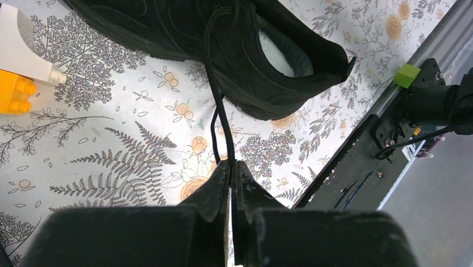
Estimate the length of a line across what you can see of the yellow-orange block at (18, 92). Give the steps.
Real size: about 3.2 cm
Edges: (18, 74), (18, 114)
Size in pixels = 114 - 74 = 40 px
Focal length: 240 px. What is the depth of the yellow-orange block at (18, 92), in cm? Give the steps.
Depth = focal length * real size / size in pixels = 240 * 3.2 / 40 = 19.2 cm
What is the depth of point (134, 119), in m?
0.244
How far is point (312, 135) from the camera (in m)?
0.337
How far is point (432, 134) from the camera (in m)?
0.385
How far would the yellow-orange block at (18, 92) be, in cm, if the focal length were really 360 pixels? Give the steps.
Depth = focal length * real size / size in pixels = 360 * 3.2 / 40 = 28.8 cm
